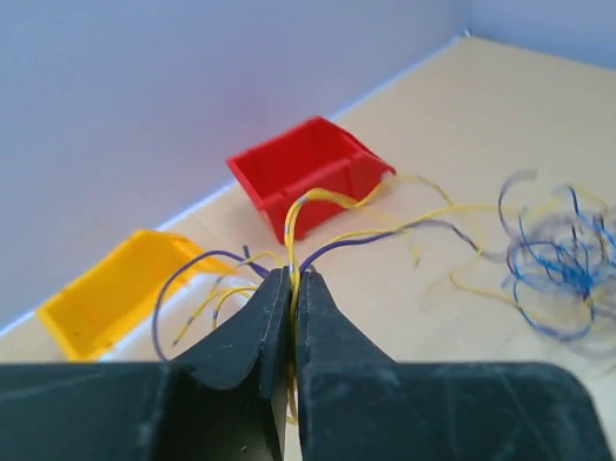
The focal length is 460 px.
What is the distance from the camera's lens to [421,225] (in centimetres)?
54.5

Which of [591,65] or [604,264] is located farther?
[591,65]

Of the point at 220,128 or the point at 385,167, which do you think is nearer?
the point at 385,167

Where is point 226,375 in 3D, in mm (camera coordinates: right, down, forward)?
(-12, 22, 69)

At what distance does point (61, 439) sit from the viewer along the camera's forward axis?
0.031m

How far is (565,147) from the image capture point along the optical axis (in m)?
0.576

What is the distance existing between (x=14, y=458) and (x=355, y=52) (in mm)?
760

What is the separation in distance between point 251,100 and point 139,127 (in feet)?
0.530

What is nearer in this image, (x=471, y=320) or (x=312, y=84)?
(x=471, y=320)

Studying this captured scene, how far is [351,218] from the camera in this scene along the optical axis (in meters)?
0.581

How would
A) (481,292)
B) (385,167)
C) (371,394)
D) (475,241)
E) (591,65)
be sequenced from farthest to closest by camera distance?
1. (591,65)
2. (385,167)
3. (475,241)
4. (481,292)
5. (371,394)

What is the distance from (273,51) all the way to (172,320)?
39.6 cm

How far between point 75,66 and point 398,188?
40.5 centimetres

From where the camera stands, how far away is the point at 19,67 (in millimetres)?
476

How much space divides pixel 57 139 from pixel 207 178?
0.203 meters

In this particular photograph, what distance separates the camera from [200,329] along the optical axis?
18.99 inches

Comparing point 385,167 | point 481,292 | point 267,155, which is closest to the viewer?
point 481,292

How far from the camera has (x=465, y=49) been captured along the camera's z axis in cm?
81.0

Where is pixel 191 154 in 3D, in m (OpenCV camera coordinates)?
(-0.161, -0.105, 0.639)

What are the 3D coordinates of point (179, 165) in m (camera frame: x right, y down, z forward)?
(-0.176, -0.090, 0.636)

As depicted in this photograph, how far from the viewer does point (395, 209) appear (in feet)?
1.879

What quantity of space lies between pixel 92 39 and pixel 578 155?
23.09 inches

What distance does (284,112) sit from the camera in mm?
697
